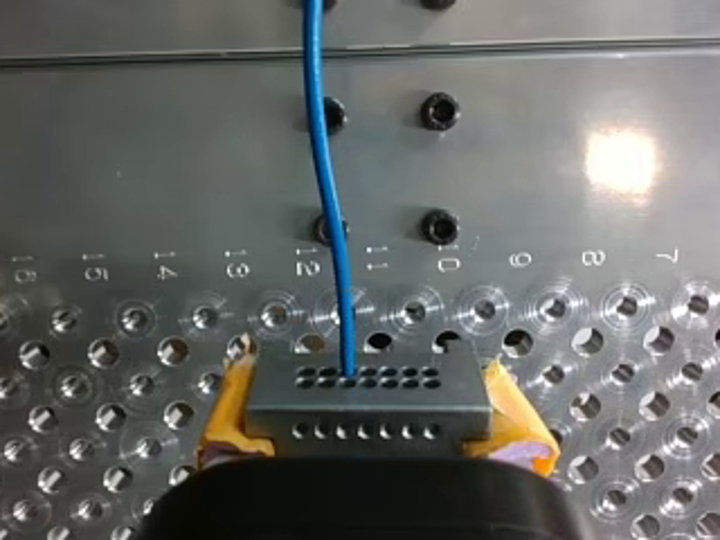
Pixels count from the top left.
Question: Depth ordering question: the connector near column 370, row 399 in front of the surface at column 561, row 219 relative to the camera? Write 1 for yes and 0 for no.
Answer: 1

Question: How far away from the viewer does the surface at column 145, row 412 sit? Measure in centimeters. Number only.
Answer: 20.1

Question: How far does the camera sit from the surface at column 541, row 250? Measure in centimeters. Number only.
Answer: 19.0

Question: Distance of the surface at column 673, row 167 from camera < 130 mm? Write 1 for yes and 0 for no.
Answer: 0

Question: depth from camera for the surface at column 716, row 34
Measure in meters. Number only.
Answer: 0.179

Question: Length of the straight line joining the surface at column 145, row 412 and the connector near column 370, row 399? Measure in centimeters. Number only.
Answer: 11.6

